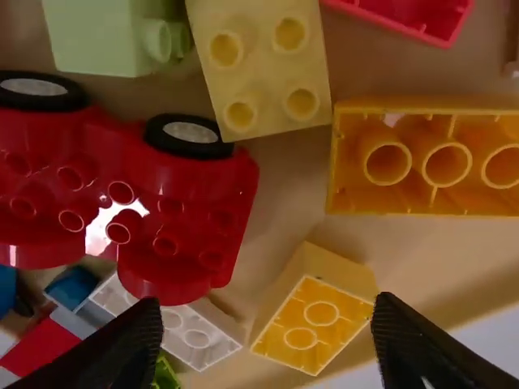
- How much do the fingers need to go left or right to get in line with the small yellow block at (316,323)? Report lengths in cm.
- right 2.0 centimetres
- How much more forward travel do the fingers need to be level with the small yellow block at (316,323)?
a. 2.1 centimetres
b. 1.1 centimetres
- a
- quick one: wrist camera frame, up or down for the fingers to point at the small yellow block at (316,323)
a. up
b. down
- b
